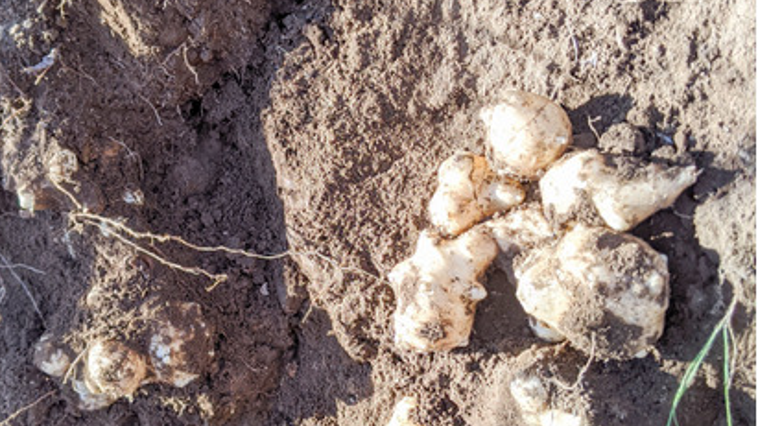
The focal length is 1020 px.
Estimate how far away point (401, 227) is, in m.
0.547
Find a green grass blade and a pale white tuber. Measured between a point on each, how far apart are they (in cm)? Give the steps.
Green grass blade: pixel (690, 380), depth ≈ 46.9 cm
Pale white tuber: pixel (596, 292), depth ≈ 46.6 cm
Difference across the image ≈ 6.0 cm
Depth difference = 46.9 - 46.6 = 0.3 cm
Total distance = √(difference across the image² + depth difference²) = √(6.0² + 0.3²) = 6.0 cm
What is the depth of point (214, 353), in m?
0.573
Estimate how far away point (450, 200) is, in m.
0.518
